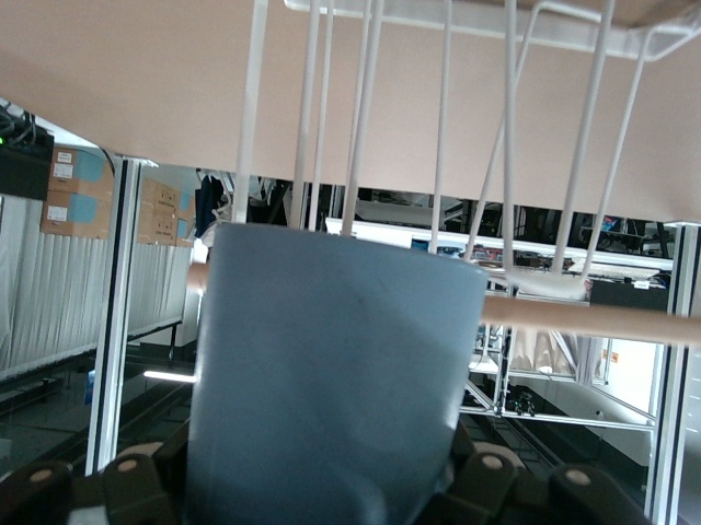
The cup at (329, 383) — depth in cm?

9.7 cm

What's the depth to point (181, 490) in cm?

12.5 cm

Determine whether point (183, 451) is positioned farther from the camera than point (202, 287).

no

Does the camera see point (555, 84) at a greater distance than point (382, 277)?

yes

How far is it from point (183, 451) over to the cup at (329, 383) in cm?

6.1 cm

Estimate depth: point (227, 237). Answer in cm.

10.3 cm

